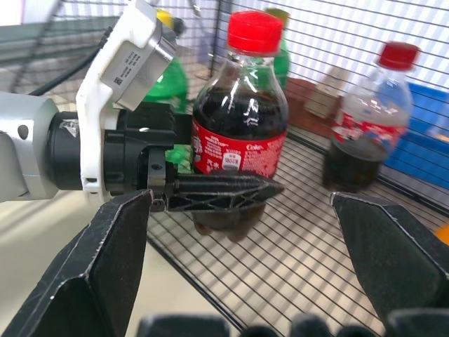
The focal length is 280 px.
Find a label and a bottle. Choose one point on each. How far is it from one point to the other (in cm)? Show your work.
Label: at (215, 151), depth ~ 17.5 cm
Bottle: at (373, 116), depth ~ 25.5 cm
Gap across the image ~ 15.0 cm
Depth gap = 25.5 - 17.5 = 8.0 cm
Distance = sqrt(gap across the image**2 + depth gap**2) = sqrt(15.0**2 + 8.0**2) = 17.0 cm
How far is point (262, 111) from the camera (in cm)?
16.7
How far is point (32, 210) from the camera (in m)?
0.248
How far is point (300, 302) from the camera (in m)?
0.209
